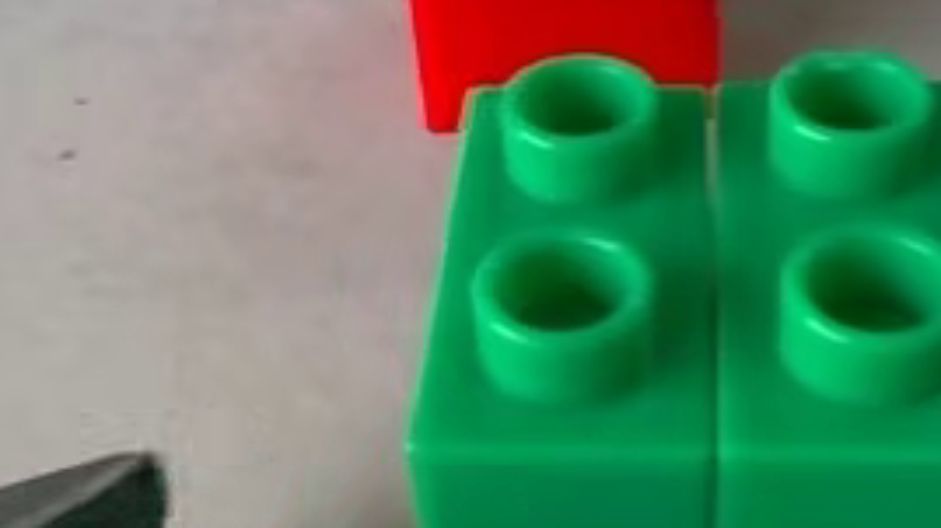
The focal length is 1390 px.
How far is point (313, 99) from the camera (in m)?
0.152
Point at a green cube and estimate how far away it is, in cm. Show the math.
Position in the image: (564, 417)
Edge pixels: (428, 358), (711, 358)
Size in the image = 711 - 428 = 283 px
Actual size: about 1.6 cm
Depth = focal length * actual size / size in the image = 1390 * 1.6 / 283 = 7.9 cm
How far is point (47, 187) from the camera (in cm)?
14.5
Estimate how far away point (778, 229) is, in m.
0.084
